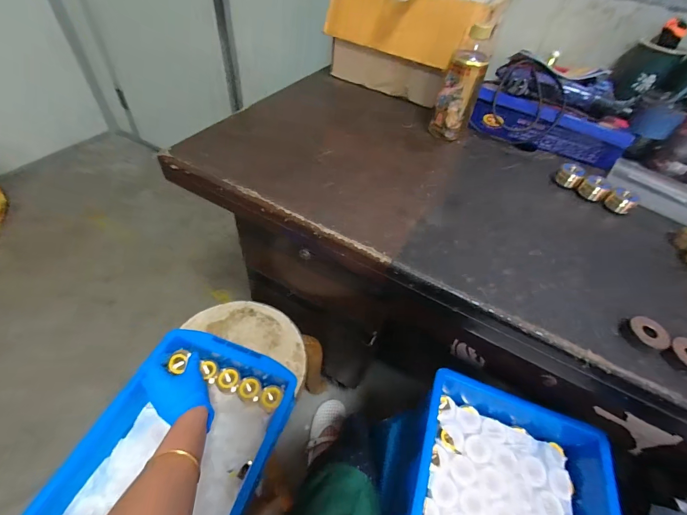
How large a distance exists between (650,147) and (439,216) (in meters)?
0.50

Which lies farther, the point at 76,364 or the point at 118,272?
the point at 118,272

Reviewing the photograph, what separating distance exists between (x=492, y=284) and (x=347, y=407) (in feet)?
2.39

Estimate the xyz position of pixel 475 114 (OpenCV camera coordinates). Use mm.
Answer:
(263, -284, 642)

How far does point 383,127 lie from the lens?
0.64 meters

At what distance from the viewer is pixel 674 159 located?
0.60m

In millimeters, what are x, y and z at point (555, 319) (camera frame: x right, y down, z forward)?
(245, 71, 374)

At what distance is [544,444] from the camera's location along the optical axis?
519mm

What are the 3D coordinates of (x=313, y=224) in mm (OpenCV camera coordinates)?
(-41, -45, 439)

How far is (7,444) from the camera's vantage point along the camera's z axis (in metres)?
0.87

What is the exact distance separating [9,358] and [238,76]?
45.83 inches

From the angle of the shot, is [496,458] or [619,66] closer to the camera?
[496,458]

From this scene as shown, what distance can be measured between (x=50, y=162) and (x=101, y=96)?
400 mm

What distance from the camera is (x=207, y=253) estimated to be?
1271mm

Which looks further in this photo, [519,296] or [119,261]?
[119,261]

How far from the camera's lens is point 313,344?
0.75 m

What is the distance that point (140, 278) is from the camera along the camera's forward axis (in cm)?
116.2

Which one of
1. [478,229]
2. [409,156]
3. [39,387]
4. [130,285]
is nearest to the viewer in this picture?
[478,229]

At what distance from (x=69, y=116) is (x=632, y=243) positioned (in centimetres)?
217.1

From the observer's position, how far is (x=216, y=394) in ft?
1.82

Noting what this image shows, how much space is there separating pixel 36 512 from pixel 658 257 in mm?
870

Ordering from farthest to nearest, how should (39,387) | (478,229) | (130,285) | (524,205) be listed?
1. (130,285)
2. (39,387)
3. (524,205)
4. (478,229)

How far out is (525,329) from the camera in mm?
369
